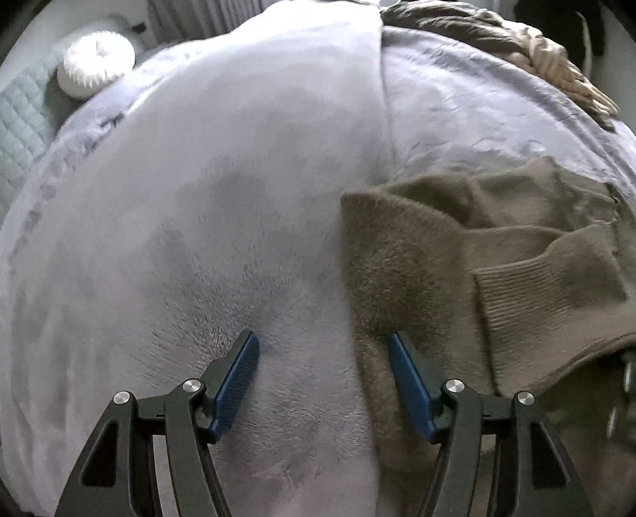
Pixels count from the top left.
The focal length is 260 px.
### Identify whichever of the surface at (312, 373) and the surface at (410, 71) lies farther from the camera. Answer in JSON.
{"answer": "surface at (410, 71)"}

### Which has more distance from the camera: the surface at (357, 190) or the surface at (322, 393)? Answer in JSON.
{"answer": "surface at (357, 190)"}

### Where along the depth axis is the surface at (140, 296), counting from the camera (cm)? A rough figure will do. Answer in JSON.
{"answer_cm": 14}

### Give me the difference in range between the surface at (293, 134) and the surface at (380, 214), the first being farther. (in cm) A rough figure will do. Answer in JSON.
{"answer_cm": 4}

### Now find how far the surface at (410, 71) is from the surface at (357, 190). (in cm) A rough figure will do. Answer in JSON.
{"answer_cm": 28}

### What's the length of the vector from the surface at (322, 393) to the surface at (293, 134) (cm)? A rough figure will do. Answer in JSON.
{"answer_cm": 18}

